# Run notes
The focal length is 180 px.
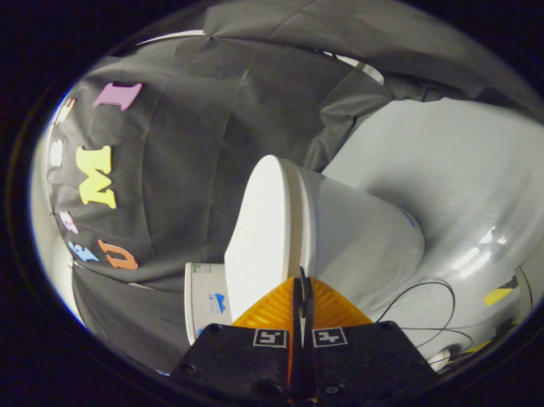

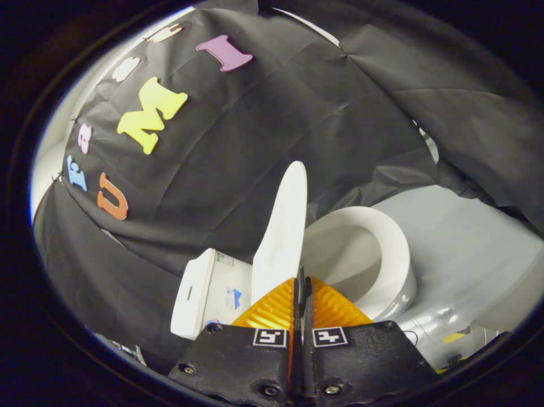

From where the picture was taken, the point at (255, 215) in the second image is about 114 centimeters away.
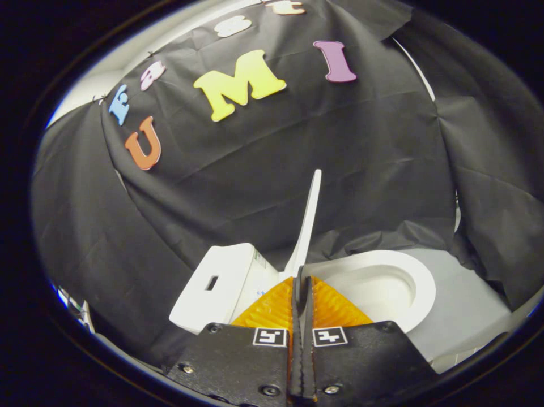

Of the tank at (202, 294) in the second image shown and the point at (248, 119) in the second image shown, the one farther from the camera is the point at (248, 119) in the second image shown.
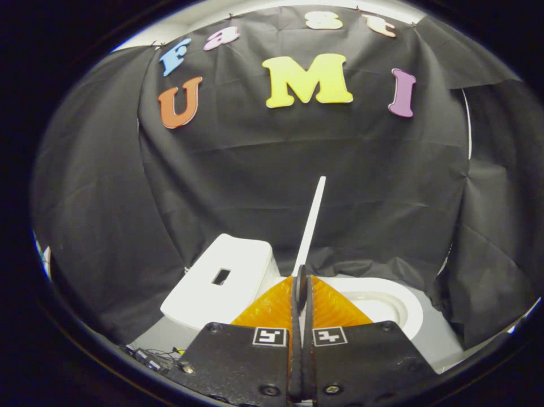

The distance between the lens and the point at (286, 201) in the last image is 103 centimeters.
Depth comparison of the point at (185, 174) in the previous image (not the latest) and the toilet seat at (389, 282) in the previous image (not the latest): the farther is the point at (185, 174) in the previous image (not the latest).
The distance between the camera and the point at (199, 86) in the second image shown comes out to 63 centimeters.
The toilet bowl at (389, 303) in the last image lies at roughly 39 centimeters from the camera.
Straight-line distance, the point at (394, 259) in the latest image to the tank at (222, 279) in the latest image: 112 centimeters.
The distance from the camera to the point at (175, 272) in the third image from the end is 128 centimeters.
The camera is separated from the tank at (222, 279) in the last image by 41 centimeters.
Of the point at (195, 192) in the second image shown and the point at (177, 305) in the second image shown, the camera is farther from the point at (195, 192) in the second image shown.
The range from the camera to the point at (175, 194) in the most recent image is 119 centimeters.
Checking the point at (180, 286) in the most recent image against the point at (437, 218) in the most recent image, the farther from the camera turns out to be the point at (437, 218) in the most recent image.
